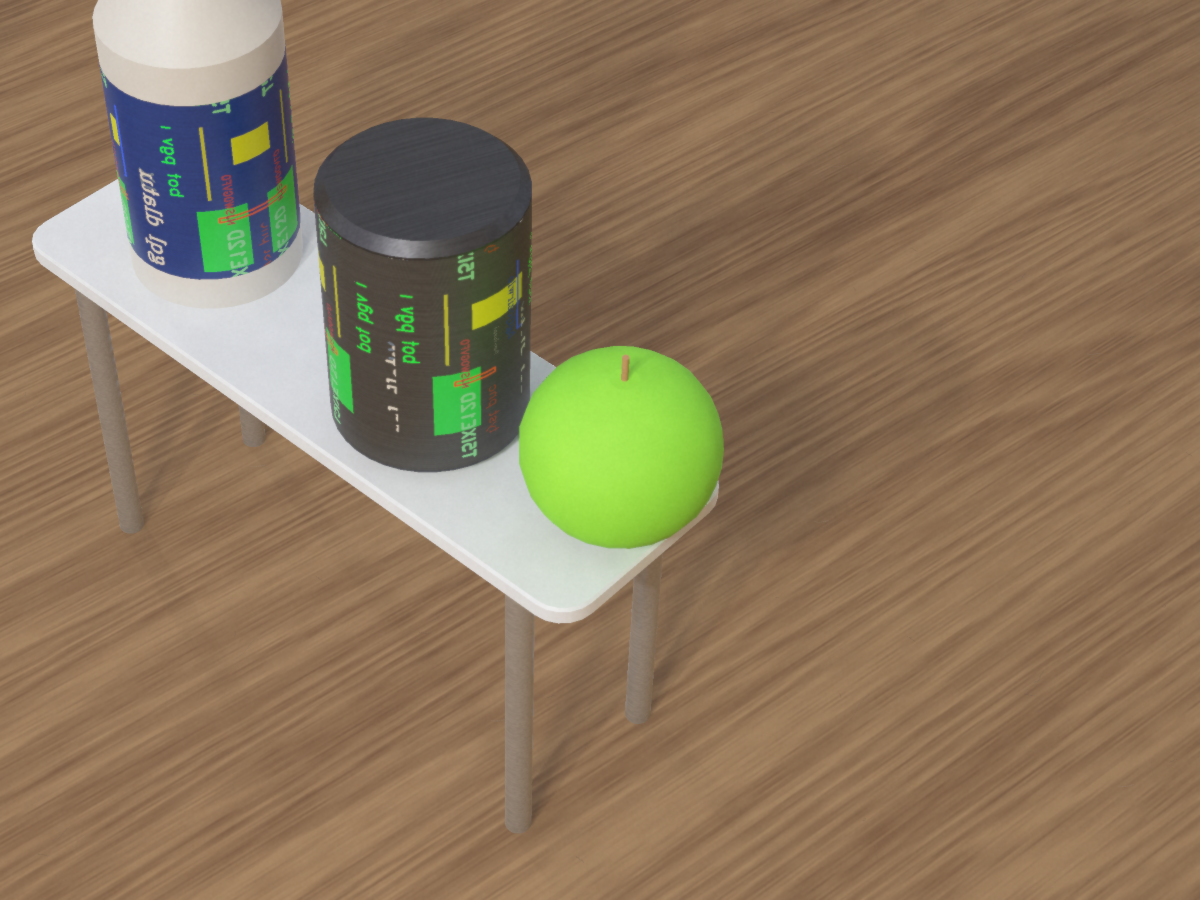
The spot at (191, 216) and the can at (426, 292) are 5.4 inches apart.
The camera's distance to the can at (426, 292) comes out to 28.5 inches.
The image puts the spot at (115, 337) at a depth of 41.9 inches.
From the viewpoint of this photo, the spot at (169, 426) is 40.3 inches away.
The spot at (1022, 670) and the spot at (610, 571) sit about 10.1 inches from each other.
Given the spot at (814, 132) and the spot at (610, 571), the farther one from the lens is the spot at (814, 132).
